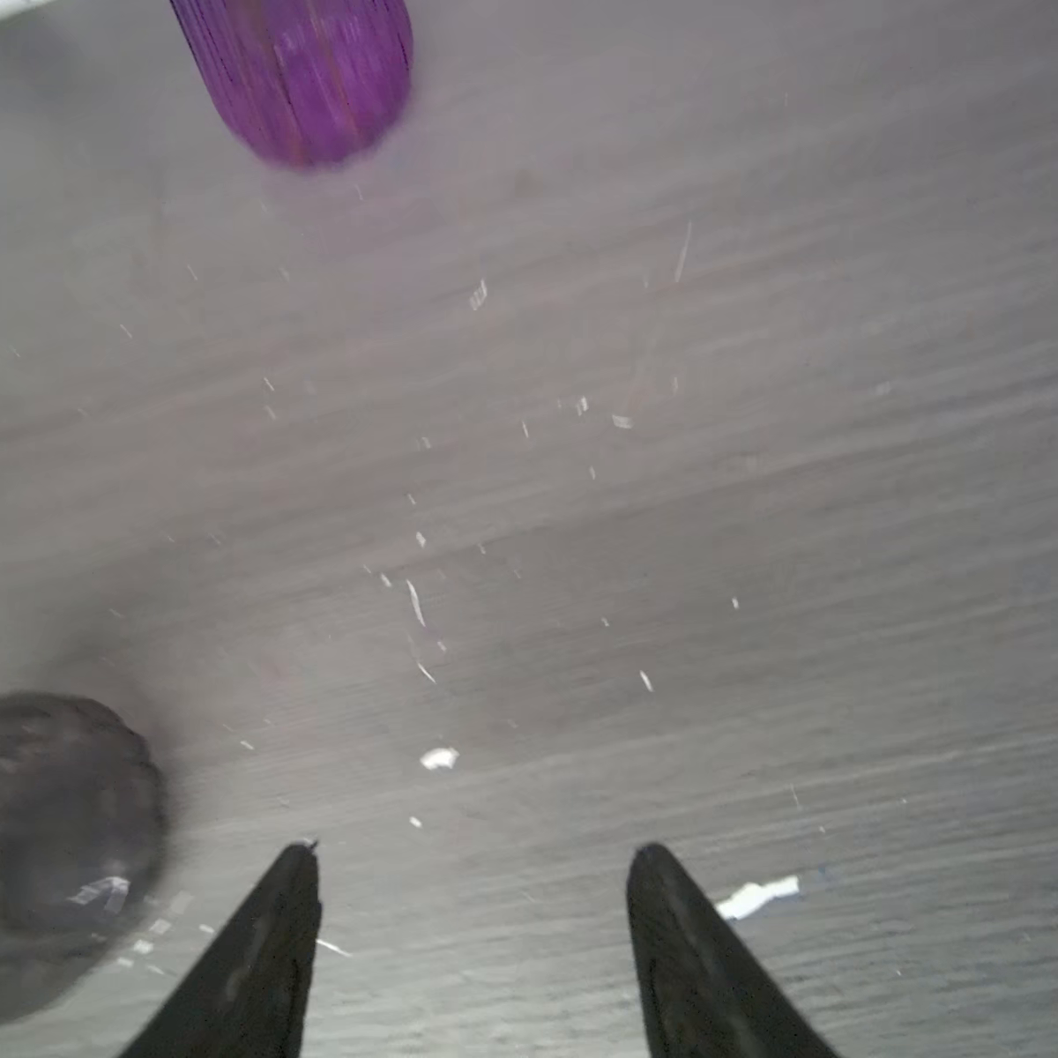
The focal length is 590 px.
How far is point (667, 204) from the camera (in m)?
0.273
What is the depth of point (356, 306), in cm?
28.8
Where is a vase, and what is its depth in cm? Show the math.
Position in the image: (300, 63)
Edge pixels: (205, 84), (409, 84)
Size in the image = 409 - 205 = 204 px
Actual size ≈ 9.8 cm
Distance from the camera = focal length * actual size / size in the image = 590 * 9.8 / 204 = 28.3 cm
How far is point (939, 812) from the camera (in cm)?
19.2
